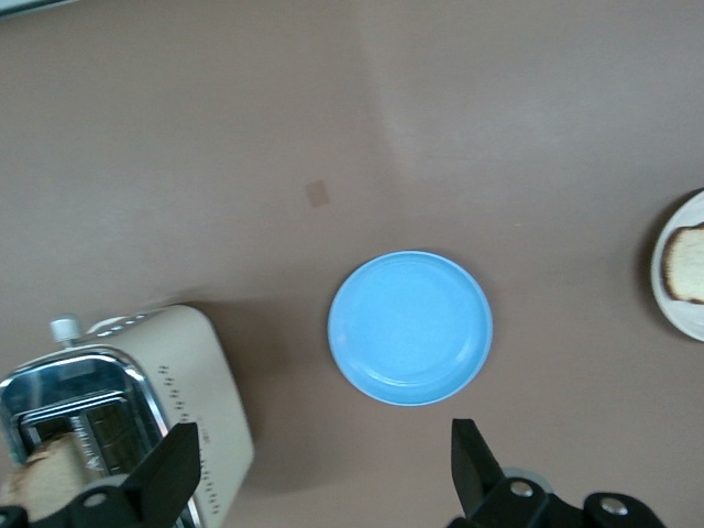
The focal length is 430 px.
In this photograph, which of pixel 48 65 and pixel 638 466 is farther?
pixel 638 466

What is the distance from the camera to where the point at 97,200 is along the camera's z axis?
1.767 feet

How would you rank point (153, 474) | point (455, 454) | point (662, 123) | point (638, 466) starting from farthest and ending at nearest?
point (638, 466) > point (662, 123) > point (455, 454) > point (153, 474)

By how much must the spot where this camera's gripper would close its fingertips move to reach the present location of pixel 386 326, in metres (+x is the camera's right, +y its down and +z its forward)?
(0.050, 0.011, 0.375)

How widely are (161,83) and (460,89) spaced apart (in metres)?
0.359

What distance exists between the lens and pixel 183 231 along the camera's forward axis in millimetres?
540

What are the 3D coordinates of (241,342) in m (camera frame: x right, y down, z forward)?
(-0.150, 0.098, 0.561)

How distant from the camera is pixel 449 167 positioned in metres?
0.513

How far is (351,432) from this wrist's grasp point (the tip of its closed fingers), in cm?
44.1

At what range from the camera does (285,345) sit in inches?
22.01

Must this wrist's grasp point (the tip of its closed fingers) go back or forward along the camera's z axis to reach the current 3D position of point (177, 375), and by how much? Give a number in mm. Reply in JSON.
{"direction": "forward", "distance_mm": 267}

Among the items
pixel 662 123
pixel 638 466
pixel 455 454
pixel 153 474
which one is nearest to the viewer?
pixel 153 474

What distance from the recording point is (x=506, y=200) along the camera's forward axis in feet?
1.694

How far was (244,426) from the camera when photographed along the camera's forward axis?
552 mm

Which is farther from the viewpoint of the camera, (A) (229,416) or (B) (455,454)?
(A) (229,416)

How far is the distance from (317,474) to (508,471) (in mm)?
261

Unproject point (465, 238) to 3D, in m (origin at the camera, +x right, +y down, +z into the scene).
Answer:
(0.136, -0.038, 0.526)

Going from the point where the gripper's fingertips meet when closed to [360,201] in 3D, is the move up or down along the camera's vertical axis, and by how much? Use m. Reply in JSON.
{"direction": "up", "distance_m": 0.144}

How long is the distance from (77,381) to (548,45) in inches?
23.72

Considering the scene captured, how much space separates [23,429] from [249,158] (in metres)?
0.359

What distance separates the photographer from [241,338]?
56.0cm

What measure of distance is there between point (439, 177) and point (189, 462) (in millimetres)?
442

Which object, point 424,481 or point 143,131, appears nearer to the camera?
point 143,131

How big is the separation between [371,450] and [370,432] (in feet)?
0.086

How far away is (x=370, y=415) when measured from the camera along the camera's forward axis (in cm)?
57.0

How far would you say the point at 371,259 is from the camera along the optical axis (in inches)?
21.07

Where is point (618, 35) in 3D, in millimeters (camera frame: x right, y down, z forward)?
(300, -265, 482)
